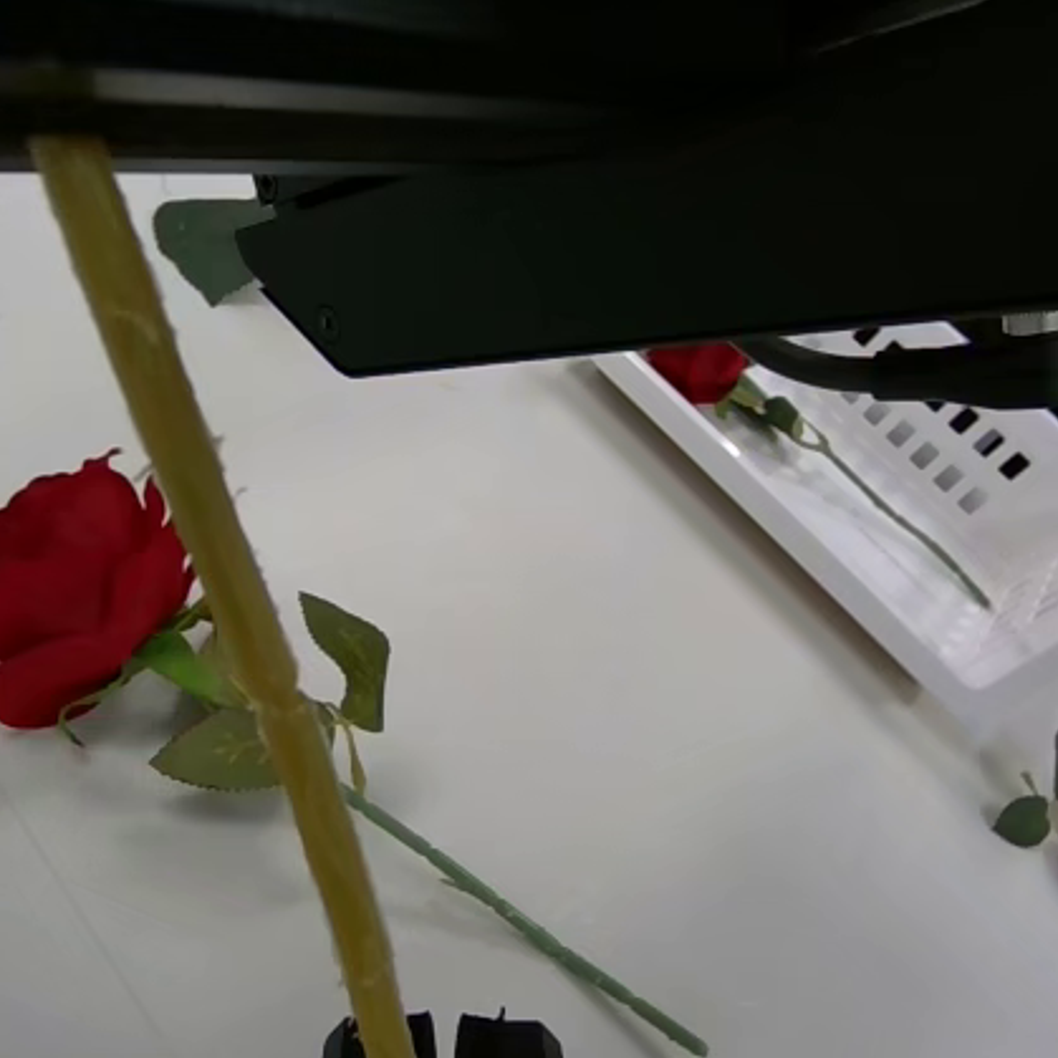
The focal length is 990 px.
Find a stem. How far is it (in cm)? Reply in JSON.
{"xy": [397, 832], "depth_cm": 35.7}
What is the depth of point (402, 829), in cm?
35.9
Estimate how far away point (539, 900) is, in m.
0.38
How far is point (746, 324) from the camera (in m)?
0.08
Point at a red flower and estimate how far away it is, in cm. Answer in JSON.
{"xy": [61, 589], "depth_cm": 30.0}
